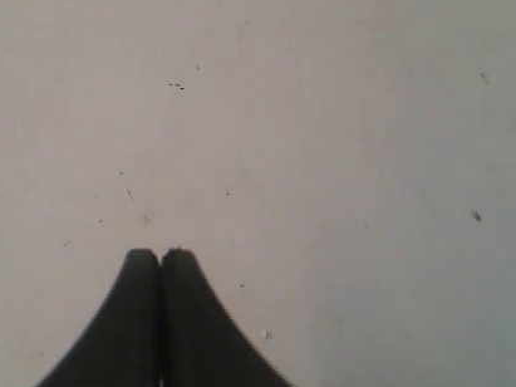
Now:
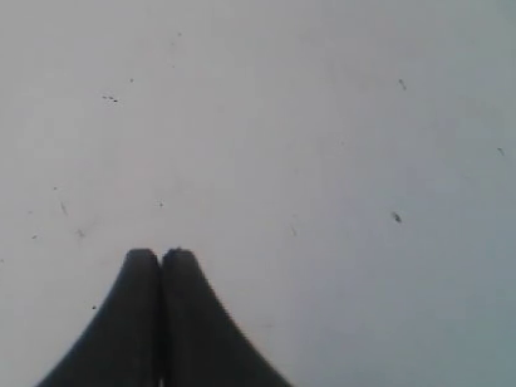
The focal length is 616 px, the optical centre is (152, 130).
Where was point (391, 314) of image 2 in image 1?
[467, 317]
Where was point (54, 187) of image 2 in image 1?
[120, 173]
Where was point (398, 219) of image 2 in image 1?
[478, 218]
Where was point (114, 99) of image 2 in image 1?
[180, 88]
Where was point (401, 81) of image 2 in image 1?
[481, 76]
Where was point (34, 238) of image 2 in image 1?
[100, 222]
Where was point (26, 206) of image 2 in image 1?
[93, 191]
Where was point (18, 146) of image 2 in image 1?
[84, 131]
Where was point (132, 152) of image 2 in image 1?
[198, 141]
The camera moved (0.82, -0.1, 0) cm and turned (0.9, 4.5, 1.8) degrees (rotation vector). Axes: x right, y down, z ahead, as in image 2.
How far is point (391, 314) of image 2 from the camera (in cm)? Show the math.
In image 1: (467, 317)
Lens distortion: small
With the camera's turn undone = (467, 317) rotated by (-0.9, -4.5, -1.8) degrees = (415, 312)
Parallax in x = 415 - 391 = 24 px
Pixels from centre = 415 - 152 = 263 px
Depth = (focal length · move right - pixels from centre · move ahead) / parallax = (616 · 0.82 - 263 · 0) / 24 = (505.12 - 0) / 24 = 505.12 / 24 = 21.0 cm
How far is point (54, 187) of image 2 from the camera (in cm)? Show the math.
In image 1: (120, 173)
Lens distortion: small
With the camera's turn undone = (120, 173) rotated by (-0.9, -4.5, -1.8) degrees = (73, 185)
Parallax in x = 73 - 54 = 19 px
Pixels from centre = 73 - 152 = -79 px
Depth = (focal length · move right - pixels from centre · move ahead) / parallax = (616 · 0.82 - (-79) · 0) / 19 = (505.12 - 0) / 19 = 505.12 / 19 = 26.6 cm
